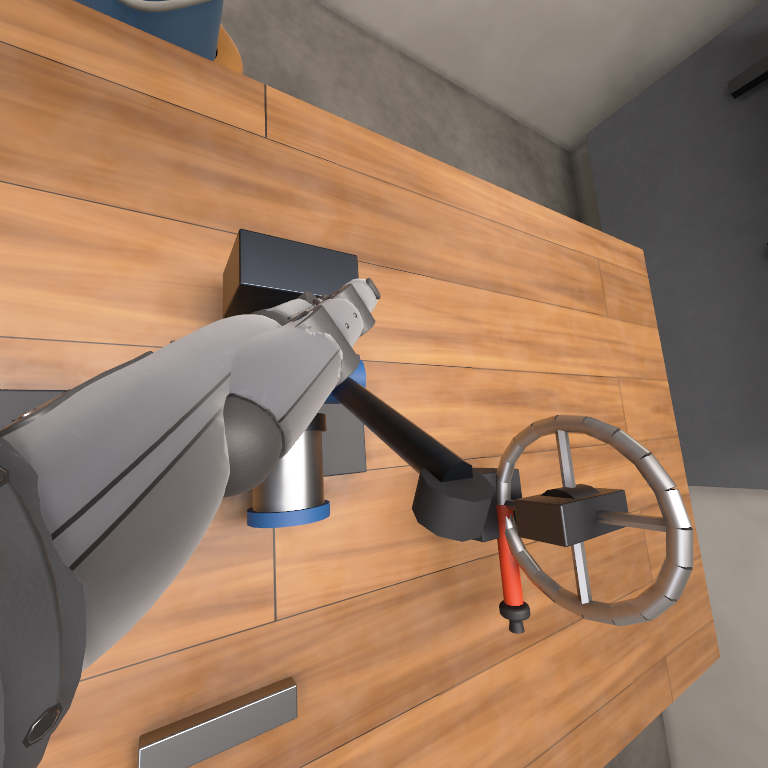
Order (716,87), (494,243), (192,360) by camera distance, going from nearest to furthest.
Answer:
(192,360)
(494,243)
(716,87)

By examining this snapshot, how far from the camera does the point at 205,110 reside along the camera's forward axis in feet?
1.417

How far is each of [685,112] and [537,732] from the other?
2.429m

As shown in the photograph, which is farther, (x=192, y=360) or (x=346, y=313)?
(x=346, y=313)

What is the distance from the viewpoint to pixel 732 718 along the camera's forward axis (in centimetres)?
175.4

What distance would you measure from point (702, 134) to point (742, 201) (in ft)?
1.263

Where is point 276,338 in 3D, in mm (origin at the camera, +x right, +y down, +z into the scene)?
(-30, -13, 103)

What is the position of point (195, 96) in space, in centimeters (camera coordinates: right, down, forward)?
(-21.8, -33.2, 42.9)

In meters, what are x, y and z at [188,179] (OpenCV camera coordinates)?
(-0.215, -0.225, 0.409)

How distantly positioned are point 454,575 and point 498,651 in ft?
0.437

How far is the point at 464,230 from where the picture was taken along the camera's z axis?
2.080 feet

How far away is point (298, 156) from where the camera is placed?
19.18 inches

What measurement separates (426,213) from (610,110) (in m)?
2.479

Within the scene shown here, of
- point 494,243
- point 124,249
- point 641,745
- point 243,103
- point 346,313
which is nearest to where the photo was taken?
point 346,313

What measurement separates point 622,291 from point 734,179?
1.295 metres

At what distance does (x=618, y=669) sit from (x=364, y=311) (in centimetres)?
83.9

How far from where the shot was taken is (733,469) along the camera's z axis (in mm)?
1547

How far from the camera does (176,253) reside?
0.389 meters

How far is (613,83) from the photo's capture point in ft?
6.708

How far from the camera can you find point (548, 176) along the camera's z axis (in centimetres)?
232.5

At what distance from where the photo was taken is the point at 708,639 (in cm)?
82.9

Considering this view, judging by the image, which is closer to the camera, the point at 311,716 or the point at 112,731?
the point at 112,731

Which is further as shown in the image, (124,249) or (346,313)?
(124,249)
